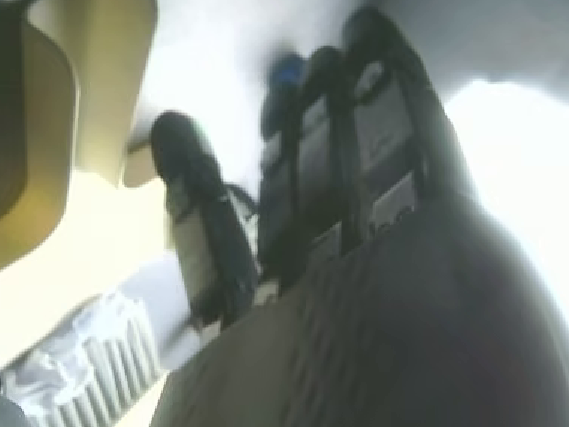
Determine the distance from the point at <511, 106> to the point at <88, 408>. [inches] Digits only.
12.9

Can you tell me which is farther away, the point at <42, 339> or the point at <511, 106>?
point at <511, 106>

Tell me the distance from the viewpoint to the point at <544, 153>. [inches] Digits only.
13.2

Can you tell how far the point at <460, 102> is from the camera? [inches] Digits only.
13.8

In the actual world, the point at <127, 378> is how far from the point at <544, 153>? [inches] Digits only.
12.3

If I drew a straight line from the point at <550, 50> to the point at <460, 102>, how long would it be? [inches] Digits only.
2.5

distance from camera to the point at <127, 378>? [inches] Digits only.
12.4

